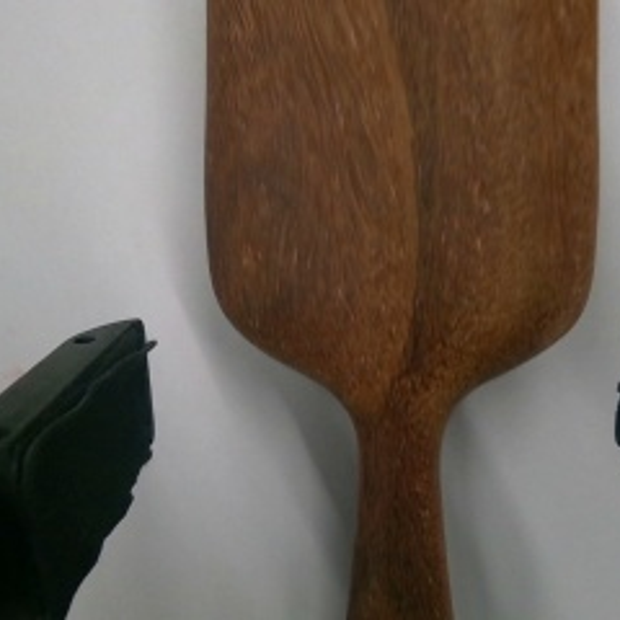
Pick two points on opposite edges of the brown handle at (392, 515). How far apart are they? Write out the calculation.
Real size ≈ 1.6 cm
Opposite edges: (360, 515), (440, 515)
Size in pixels = 440 - 360 = 80 px
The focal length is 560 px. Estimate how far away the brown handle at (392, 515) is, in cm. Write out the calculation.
Distance = focal length × real size / size in pixels = 560 × 1.6 / 80 = 11.2 cm
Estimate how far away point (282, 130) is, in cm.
11.1
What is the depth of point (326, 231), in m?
0.110
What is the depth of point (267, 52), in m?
0.110
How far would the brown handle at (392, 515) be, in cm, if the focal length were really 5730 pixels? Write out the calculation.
Distance = focal length × real size / size in pixels = 5730 × 1.6 / 80 = 114.6 cm
